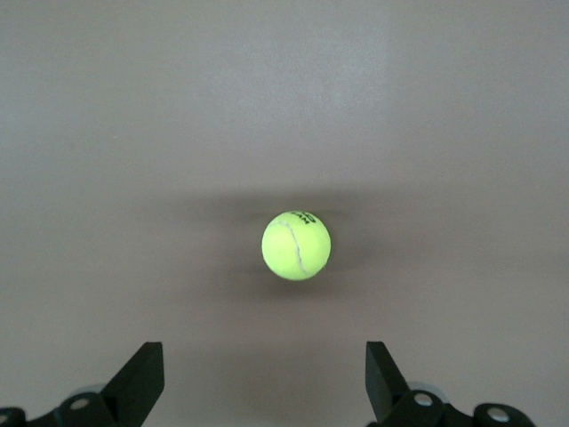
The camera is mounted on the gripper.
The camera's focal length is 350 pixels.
Q1. Find the distance between the point at (125, 14) and the camera. Use mm. No need to be exact. Write numbers in words.
A1. three hundred seventeen millimetres

Q2. Which sits further from the lens, the point at (28, 239) or the point at (442, 42)?
A2. the point at (28, 239)

Q3. Kindly provide the distance between the point at (125, 14) and the point at (213, 306). Use mm. No need to be exact. Write numbers in words.
A3. three hundred four millimetres

Q4. Please give distance of the point at (246, 342) from the point at (131, 163). Use mm. No need to be exact. Write numbers in words.
A4. two hundred thirty-four millimetres

